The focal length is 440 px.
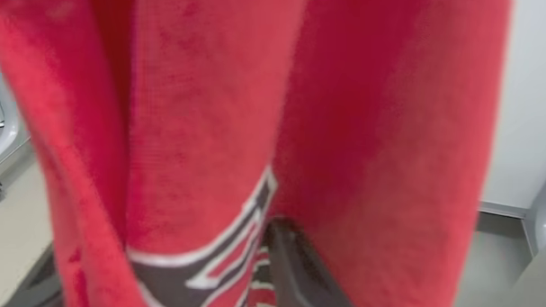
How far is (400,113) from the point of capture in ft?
0.305

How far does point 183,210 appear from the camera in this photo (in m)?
0.074

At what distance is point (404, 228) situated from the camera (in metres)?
0.098

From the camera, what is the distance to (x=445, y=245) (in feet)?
0.318

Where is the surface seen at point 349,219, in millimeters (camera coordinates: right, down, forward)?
(17, 15, 105)

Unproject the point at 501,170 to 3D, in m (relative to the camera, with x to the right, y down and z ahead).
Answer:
(0.324, 0.027, 0.703)

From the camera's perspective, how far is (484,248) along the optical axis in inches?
30.10

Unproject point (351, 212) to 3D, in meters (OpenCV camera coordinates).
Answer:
(0.017, 0.014, 0.104)

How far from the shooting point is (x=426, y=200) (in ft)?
0.311

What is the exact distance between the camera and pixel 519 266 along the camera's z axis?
2.425ft

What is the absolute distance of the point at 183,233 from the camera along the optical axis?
2.97 inches

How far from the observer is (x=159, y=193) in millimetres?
72
